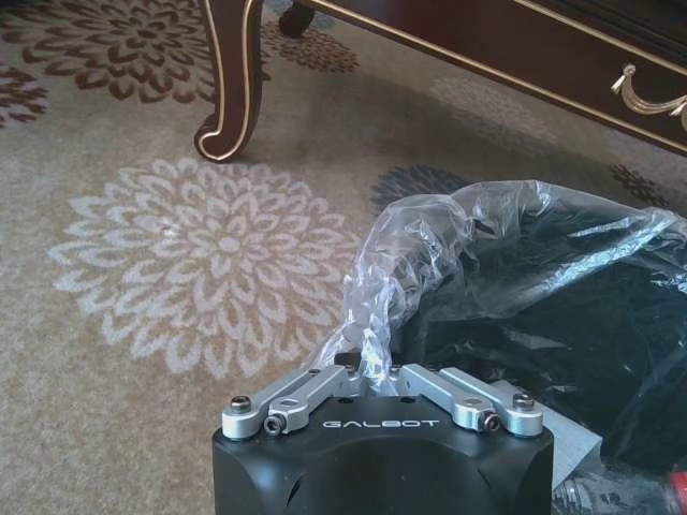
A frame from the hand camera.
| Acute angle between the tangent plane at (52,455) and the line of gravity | 90° |
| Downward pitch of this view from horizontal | 44° |
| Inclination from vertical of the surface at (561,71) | 2° |
